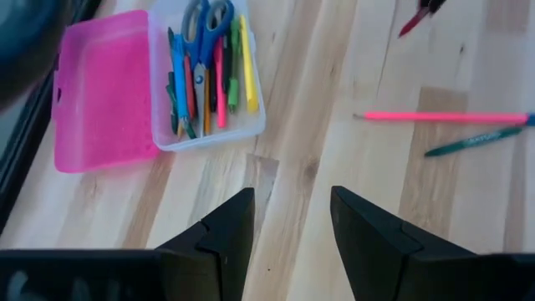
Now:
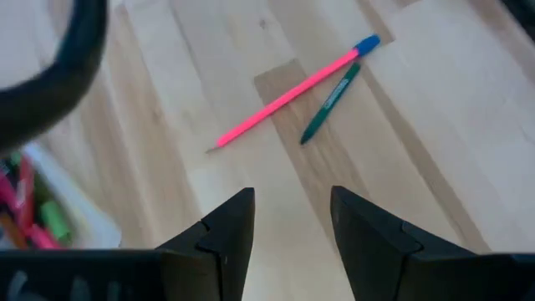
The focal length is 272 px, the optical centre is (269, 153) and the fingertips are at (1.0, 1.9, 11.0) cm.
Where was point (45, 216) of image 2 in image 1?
[229, 87]
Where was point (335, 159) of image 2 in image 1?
[443, 183]
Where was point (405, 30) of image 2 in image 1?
out of view
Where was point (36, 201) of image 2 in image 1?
[227, 74]
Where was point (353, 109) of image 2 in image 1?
[486, 158]
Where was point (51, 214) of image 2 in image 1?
[233, 88]
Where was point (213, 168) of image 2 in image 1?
[350, 129]
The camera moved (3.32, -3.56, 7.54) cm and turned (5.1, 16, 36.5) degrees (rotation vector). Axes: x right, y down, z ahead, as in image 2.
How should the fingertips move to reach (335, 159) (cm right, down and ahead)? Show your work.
Same point in image 1: (443, 183)
Lens distortion: small
Corrected for the turn = (443, 183) rotated by (-5.1, -16, -36.5) degrees = (347, 126)
Disparity in y = 126 − 159 = -33 px
Pixels from centre = 126 − 153 = -27 px
Depth = (focal length × move down − pixels from centre × move ahead) / disparity = (272 × (-3.56) − (-27) × 7.54) / (-33) = (-968.32 − (-203.58)) / (-33) = -764.74 / (-33) = 23.2 cm
Right of the camera = (x − centre x) × depth / focal length = (335 − 269) × 23.2 / 272 = 5.6 cm
Down from the camera = (y − centre y) × depth / focal length = (159 − 153) × 23.2 / 272 = 0.5 cm
Offset = (right, down, depth) − fingertips = (5.6, 0.5, 23.2) − (1.0, 1.9, 11.0) = (4.6, -1.4, 12.2) cm
Between the fingers? no
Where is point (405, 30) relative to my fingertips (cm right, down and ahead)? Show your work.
Same point in image 1: out of view, so can't triangulate
Estimated depth ≈ 24.6 cm
Right of the camera ≈ 12.5 cm
Down from the camera ≈ -11.2 cm
Offset = (right, down, depth) − fingertips = (12.5, -11.2, 24.6) − (1.0, 1.9, 11.0) = (11.5, -13.1, 13.6) cm
Between the fingers? no
